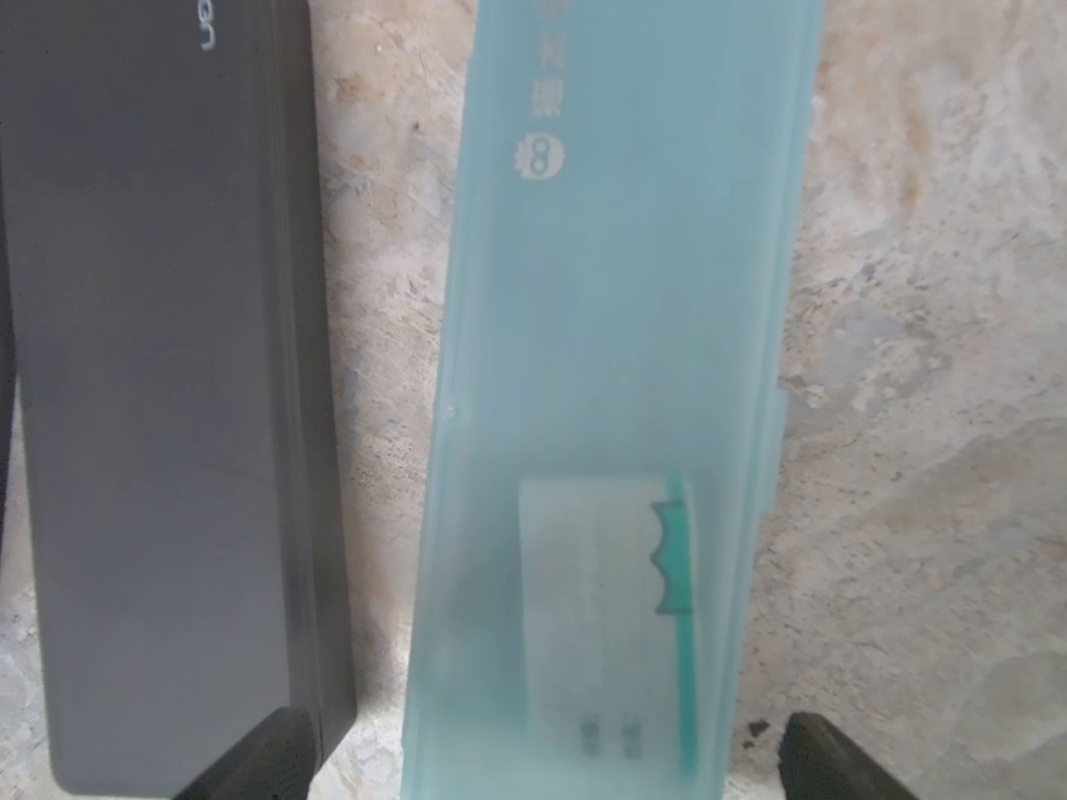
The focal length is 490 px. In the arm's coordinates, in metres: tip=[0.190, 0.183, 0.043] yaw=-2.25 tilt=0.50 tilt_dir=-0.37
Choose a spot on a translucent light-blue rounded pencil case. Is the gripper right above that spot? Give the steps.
Translucent light-blue rounded pencil case: at (616, 329)
Spot straight below the gripper: (573, 648)
Offset right in the picture: about 0.010 m
Offset up in the picture: about 0.075 m
Picture right, in the arm's axes = (cos(yaw), sin(yaw)) = (cos(-2.25), sin(-2.25)) = (-0.628, -0.778)
Picture up, in the arm's axes = (-sin(yaw), cos(yaw)) = (0.778, -0.628)
Move = offset right * picture right + offset up * picture up = 0.010 * (-0.628, -0.778) + 0.075 * (0.778, -0.628) = (0.052, -0.055) m
New position = tip + move = (0.190, 0.183) + (0.052, -0.055) = (0.242, 0.128) m
Length of the move = sqrt(0.052^2 + (-0.055)^2) = 0.076 m
Lined up (within 0.02 m)? 0.076 >= 0.02, so no
